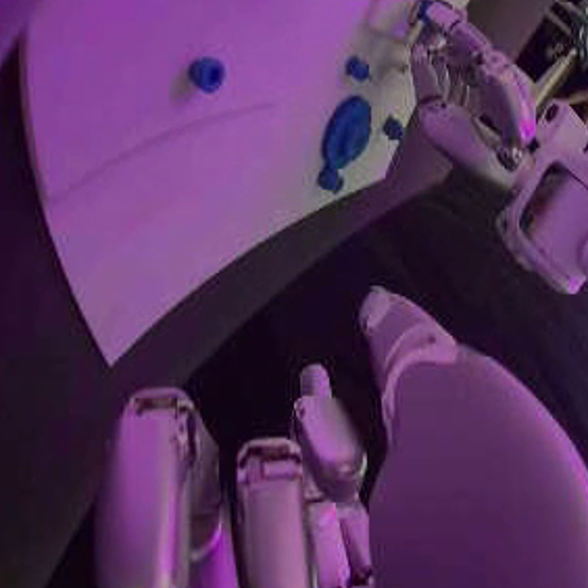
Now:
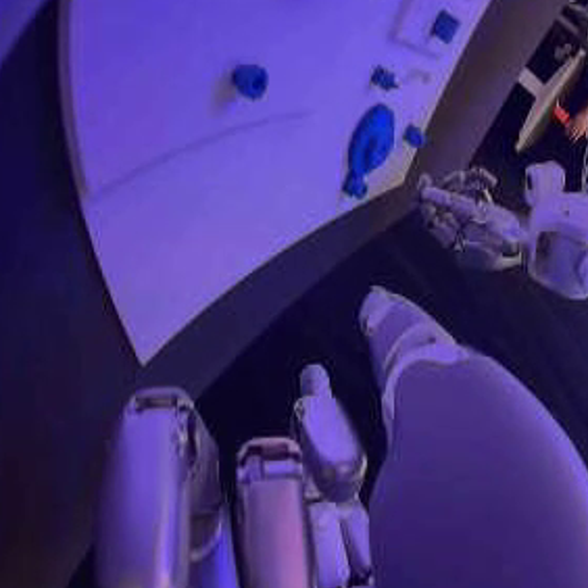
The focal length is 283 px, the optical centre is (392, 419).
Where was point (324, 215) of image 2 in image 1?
[295, 211]
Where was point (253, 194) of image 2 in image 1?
[217, 191]
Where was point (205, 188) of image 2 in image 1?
[164, 187]
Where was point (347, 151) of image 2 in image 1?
[320, 144]
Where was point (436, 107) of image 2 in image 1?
[418, 100]
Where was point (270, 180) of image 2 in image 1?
[234, 176]
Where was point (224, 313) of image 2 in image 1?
[193, 313]
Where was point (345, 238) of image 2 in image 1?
[322, 235]
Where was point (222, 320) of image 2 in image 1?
[191, 319]
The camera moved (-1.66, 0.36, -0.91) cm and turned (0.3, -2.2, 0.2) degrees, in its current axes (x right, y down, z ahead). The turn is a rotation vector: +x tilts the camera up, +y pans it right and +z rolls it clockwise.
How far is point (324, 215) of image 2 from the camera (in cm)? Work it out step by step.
Same point in image 1: (295, 211)
Lens distortion: too large to triangulate
Estimated depth ≈ 26.9 cm
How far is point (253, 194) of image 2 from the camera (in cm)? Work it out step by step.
Same point in image 1: (217, 191)
Lens distortion: too large to triangulate
Estimated depth ≈ 16.4 cm
